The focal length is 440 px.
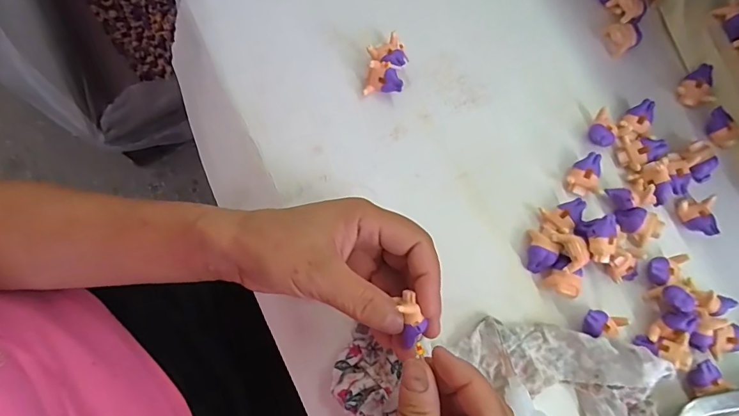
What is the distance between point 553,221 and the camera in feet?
1.034

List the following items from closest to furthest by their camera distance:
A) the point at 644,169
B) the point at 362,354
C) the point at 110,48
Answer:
the point at 362,354, the point at 644,169, the point at 110,48

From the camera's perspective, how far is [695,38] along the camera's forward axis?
352mm

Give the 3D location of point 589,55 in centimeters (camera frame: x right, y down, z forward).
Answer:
(18.2, -12.6, 36.1)

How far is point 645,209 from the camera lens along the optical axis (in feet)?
1.030

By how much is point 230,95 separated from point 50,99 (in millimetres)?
818

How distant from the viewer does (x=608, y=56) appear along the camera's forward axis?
0.358m

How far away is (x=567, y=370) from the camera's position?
0.294 metres

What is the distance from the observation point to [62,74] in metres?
1.125

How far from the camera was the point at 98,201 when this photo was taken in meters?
0.295

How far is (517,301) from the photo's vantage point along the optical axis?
0.311 meters

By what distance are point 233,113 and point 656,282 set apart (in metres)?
0.330

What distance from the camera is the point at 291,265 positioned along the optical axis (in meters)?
0.239

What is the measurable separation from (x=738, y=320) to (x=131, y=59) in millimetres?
1253

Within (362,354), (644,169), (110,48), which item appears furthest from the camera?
(110,48)

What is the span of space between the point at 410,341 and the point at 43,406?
0.211 m

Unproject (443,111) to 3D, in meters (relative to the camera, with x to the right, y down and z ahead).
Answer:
(0.058, -0.075, 0.338)

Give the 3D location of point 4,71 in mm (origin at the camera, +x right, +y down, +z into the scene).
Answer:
(-761, -284, 909)

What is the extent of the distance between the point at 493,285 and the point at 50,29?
1303 millimetres

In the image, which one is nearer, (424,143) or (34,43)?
(424,143)

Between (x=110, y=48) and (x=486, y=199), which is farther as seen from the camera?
(x=110, y=48)

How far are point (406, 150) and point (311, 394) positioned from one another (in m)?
0.187

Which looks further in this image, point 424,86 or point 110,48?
point 110,48
